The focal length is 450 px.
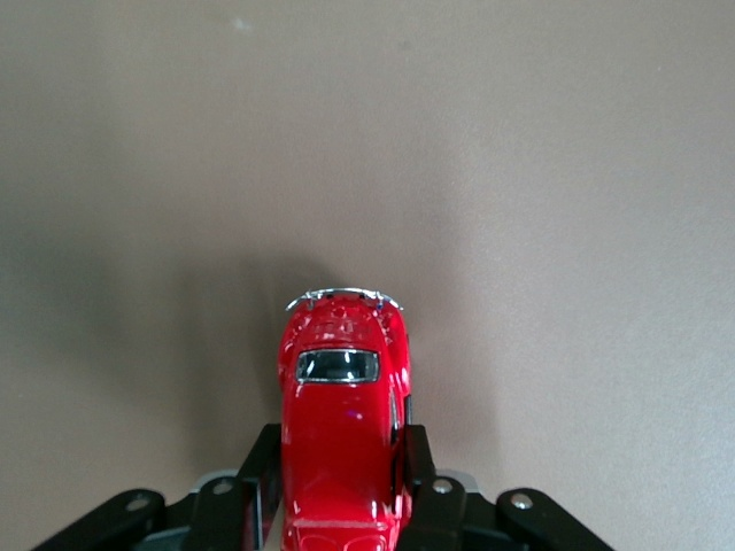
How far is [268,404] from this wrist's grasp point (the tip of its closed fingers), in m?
0.03

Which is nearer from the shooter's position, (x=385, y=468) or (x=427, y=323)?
(x=385, y=468)

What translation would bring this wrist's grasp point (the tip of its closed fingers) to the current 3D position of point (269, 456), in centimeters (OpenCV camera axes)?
(-2.1, -0.8, -2.7)

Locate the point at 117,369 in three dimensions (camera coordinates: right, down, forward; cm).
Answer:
(-9.7, 3.4, 17.0)

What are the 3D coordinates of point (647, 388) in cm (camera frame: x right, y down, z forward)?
(9.8, 3.8, 15.6)

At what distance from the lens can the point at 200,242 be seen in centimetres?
16.6

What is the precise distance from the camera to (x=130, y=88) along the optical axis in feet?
0.54

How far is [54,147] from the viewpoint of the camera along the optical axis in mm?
168

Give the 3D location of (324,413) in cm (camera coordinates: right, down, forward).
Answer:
(-1.3, 3.8, 12.8)

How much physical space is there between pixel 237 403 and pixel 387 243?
8.2 centimetres

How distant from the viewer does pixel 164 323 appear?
0.17m

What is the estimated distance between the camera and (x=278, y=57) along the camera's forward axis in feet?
0.53

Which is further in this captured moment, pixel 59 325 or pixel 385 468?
pixel 59 325

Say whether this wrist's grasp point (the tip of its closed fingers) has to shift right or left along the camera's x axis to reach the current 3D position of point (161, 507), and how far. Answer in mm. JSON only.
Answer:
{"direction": "left", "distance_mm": 42}

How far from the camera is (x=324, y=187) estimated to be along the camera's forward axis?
162mm

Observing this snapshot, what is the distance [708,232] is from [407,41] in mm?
124

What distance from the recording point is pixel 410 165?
6.27 inches

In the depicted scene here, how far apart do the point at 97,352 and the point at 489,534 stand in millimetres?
152

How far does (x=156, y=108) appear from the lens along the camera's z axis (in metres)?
0.17

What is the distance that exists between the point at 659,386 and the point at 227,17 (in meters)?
0.20

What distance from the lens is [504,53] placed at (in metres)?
0.15

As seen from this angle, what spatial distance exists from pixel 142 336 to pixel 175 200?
5.3 cm

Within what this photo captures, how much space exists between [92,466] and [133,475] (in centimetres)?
1.7

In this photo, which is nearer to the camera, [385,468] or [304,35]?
[385,468]
